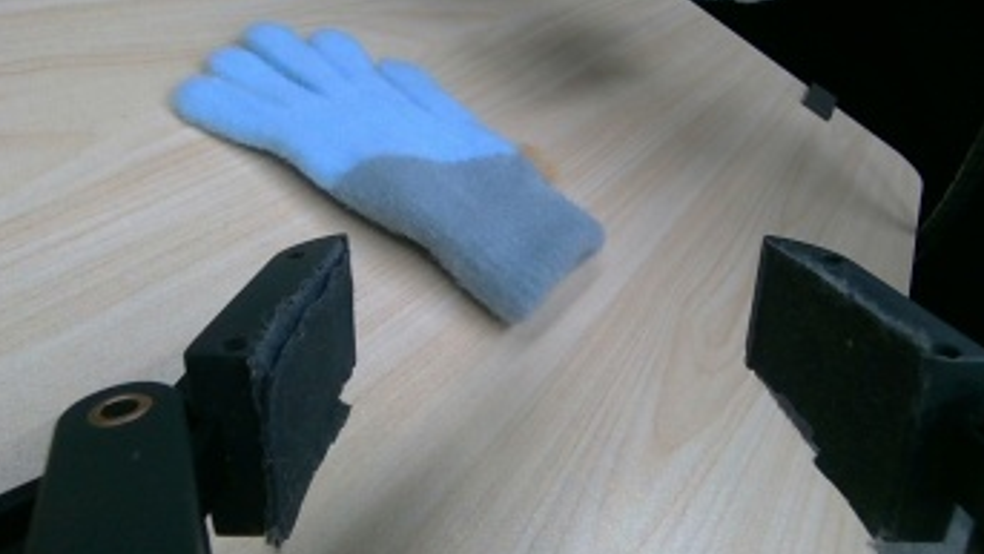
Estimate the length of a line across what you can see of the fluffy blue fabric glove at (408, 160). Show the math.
Actual size ≈ 13.2 cm
Endpoints: (228, 47), (575, 266)
Apparent size = √((575 - 228)² + (266 - 47)²) = 410 px
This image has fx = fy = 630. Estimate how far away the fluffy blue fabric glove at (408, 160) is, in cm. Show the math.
Distance = focal length × actual size / apparent size = 630 × 13.2 / 410 = 20.3 cm
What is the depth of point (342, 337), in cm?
9.4
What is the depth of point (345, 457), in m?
0.136
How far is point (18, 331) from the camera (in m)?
0.126
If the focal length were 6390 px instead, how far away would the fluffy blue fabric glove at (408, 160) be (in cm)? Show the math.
Distance = focal length × actual size / apparent size = 6390 × 13.2 / 410 = 205.7 cm
